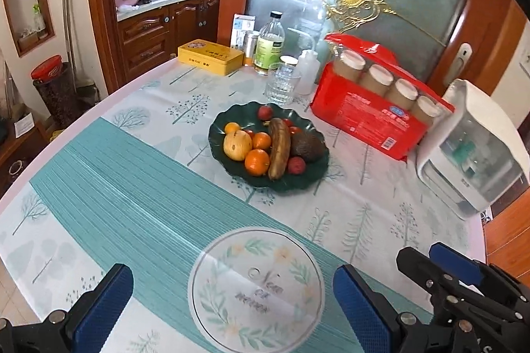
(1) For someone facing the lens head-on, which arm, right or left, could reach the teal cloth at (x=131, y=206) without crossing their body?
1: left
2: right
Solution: 2
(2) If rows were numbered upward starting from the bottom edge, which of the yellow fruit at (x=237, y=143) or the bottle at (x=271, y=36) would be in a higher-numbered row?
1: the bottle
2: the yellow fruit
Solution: 1
